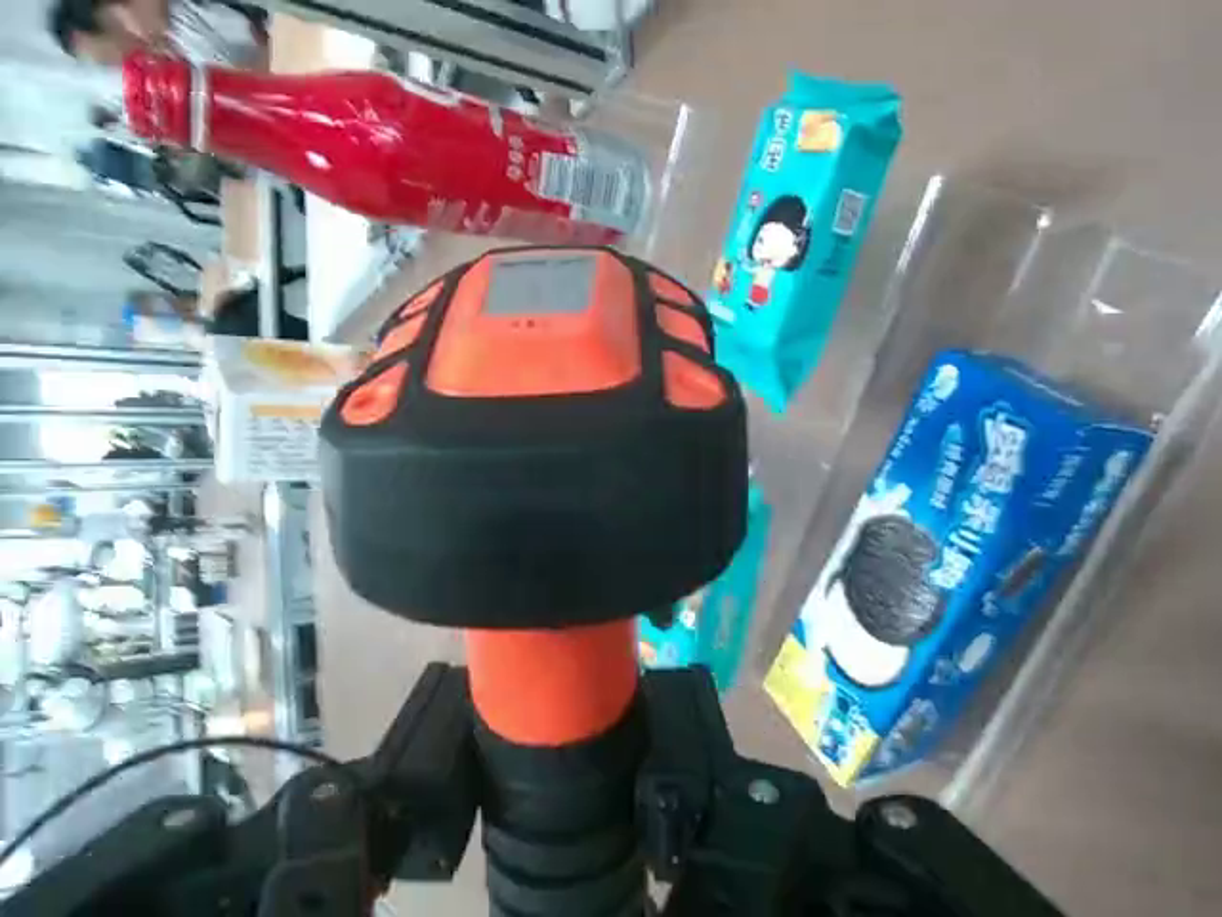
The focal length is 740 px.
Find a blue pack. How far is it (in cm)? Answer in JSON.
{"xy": [999, 478], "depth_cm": 25.2}
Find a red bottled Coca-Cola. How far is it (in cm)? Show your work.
Position in the image: (396, 151)
Opposite edges: (125, 75), (642, 219)
Apparent span = √((642 - 125)² + (219 - 75)²) = 537 px
Actual span ≈ 18.3 cm
Depth = focal length × actual span / apparent span = 740 × 18.3 / 537 = 25.2 cm
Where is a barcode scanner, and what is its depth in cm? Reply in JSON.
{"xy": [537, 444], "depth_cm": 8.0}
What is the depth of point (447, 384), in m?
0.091
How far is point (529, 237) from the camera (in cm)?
30.4
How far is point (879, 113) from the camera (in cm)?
25.4
